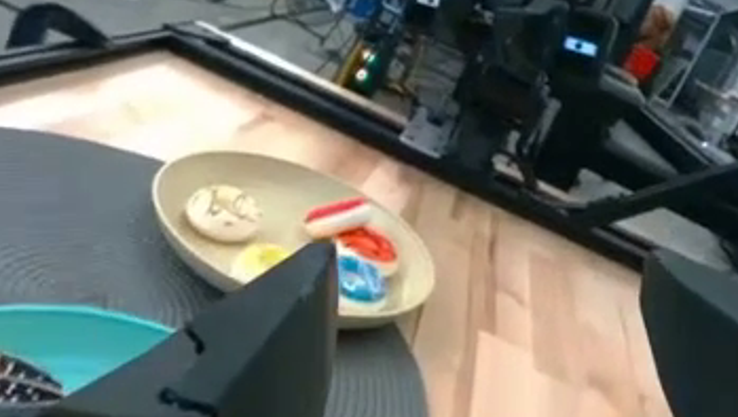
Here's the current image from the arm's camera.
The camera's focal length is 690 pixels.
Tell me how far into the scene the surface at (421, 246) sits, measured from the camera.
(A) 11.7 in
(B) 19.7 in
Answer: (B) 19.7 in
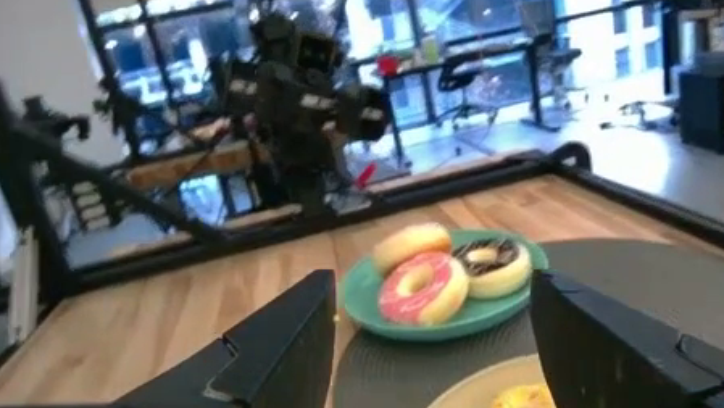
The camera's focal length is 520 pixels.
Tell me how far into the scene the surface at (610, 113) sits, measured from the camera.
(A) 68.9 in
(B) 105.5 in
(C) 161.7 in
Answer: (C) 161.7 in
